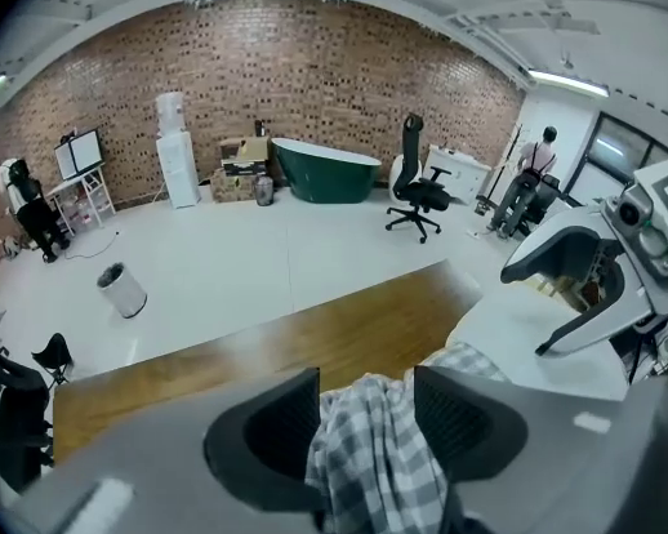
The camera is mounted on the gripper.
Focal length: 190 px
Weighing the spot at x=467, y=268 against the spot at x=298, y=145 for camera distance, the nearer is the spot at x=467, y=268.
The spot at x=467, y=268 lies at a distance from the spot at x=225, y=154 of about 3.0 meters.
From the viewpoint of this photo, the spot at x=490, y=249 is 2.1 meters away.
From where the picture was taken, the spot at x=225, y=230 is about 1.9 meters away.
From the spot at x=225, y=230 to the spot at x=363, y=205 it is 1.7 meters.
